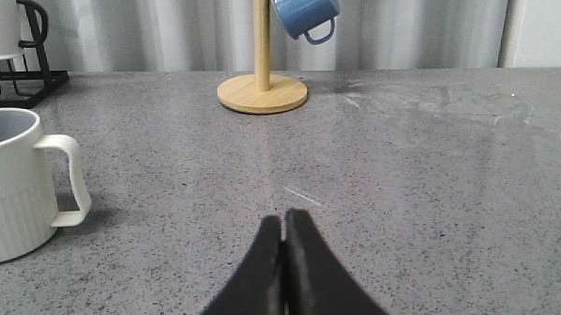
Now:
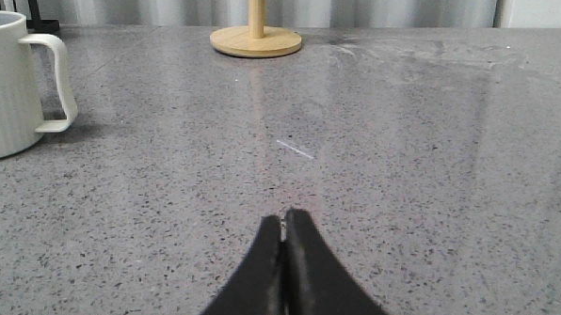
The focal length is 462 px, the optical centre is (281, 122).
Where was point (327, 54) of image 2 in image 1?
[332, 106]
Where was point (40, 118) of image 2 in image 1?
[55, 211]
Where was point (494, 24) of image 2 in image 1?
[499, 62]
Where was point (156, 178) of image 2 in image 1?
[170, 280]
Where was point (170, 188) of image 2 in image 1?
[184, 294]
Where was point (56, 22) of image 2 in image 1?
[65, 73]
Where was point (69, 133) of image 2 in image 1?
[83, 222]
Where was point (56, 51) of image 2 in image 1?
[71, 154]
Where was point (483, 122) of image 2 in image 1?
[489, 199]
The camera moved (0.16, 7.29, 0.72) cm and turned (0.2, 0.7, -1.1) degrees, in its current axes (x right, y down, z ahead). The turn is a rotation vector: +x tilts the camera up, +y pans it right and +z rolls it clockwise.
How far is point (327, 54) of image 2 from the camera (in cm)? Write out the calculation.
Same point in image 1: (332, 106)
Lens distortion: small
Without the rotation = (332, 106) rotated by (-0.2, -0.7, 1.1) degrees = (327, 109)
Parallax in y = 109 − 54 = 55 px
Pixels from centre = 109 − 122 = -13 px
Depth = (focal length × move down − pixels from centre × move ahead) / parallax = (462 × 7.29 − (-13) × 0.72) / 55 = (3367.98 − (-9.36)) / 55 = 3377.34 / 55 = 61.4 cm
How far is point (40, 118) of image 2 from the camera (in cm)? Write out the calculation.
Same point in image 1: (55, 211)
Lens distortion: small
Without the rotation = (55, 211) rotated by (-0.2, -0.7, 1.1) degrees = (46, 209)
Parallax in y = 209 − 118 = 91 px
Pixels from centre = 209 − 122 = 87 px
Depth = (focal length × move down − pixels from centre × move ahead) / parallax = (462 × 7.29 − 87 × 0.72) / 91 = (3367.98 − 62.64) / 91 = 3305.34 / 91 = 36.3 cm
